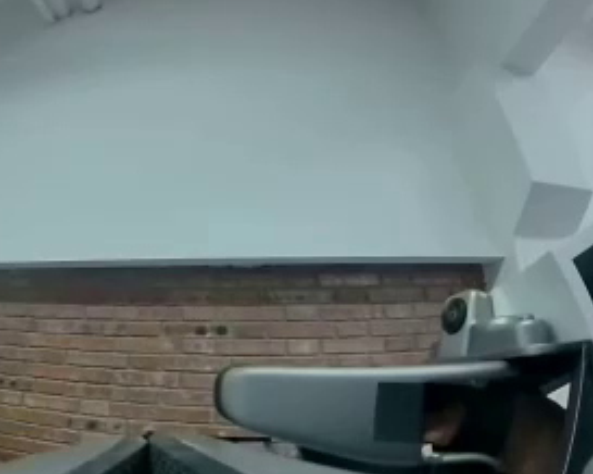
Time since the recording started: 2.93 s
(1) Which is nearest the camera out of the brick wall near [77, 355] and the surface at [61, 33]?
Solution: The brick wall near [77, 355].
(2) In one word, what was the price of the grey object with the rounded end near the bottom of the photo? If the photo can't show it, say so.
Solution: Unknown
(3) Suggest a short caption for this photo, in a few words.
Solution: Looking up past a grey object indoors
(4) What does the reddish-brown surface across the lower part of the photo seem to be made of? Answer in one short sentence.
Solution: It seems to be made of bricks.
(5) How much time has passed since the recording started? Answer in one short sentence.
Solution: 2.93 s have passed since the recording started.
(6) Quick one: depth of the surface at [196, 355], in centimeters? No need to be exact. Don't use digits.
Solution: One hundred four centimetres.
